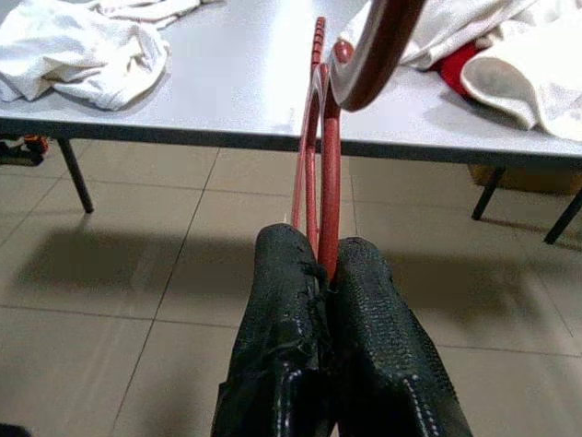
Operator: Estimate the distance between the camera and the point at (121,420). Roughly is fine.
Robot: 79 centimeters.
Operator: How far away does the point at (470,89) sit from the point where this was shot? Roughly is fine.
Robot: 33 centimeters.
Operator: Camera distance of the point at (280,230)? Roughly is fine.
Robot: 9 centimeters.
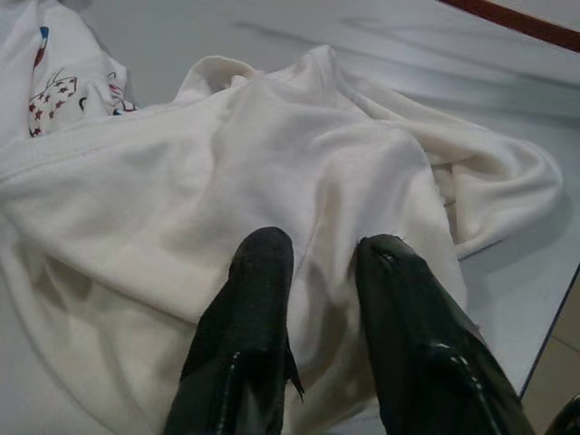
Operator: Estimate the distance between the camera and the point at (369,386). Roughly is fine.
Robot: 9 centimeters.
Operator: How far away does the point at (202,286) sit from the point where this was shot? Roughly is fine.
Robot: 10 centimeters.
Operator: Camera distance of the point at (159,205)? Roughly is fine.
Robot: 12 centimeters.
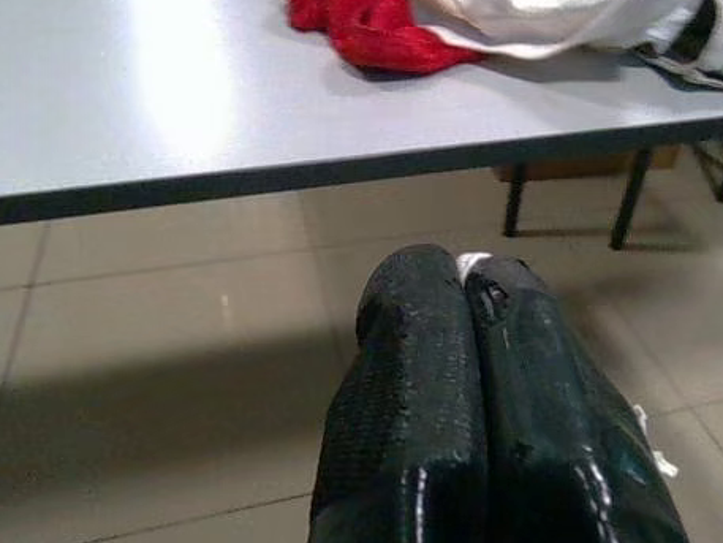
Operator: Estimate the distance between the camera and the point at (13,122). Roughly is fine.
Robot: 32 centimeters.
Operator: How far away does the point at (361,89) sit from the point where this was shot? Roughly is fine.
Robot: 34 centimeters.
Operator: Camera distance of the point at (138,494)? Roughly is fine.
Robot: 93 centimeters.
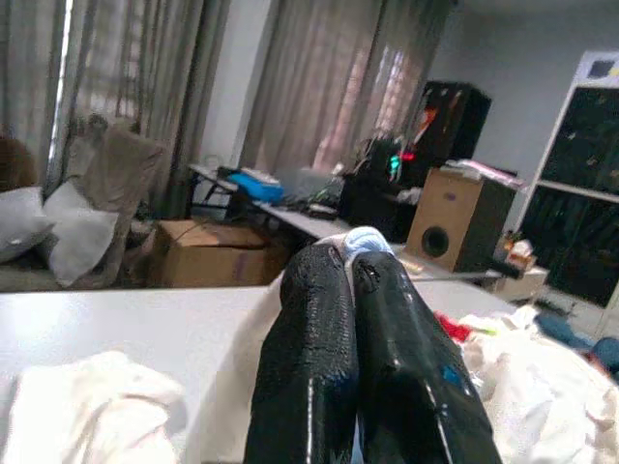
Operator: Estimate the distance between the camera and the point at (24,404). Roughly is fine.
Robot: 34 centimeters.
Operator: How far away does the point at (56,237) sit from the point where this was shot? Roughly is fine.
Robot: 109 centimeters.
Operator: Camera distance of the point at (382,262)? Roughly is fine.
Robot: 9 centimeters.
